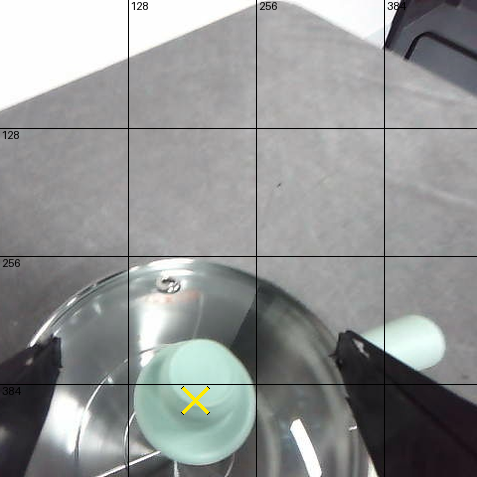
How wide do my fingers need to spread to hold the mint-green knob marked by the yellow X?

Somewhere near 49 mm.

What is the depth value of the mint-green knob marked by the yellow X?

Close to 164 mm.

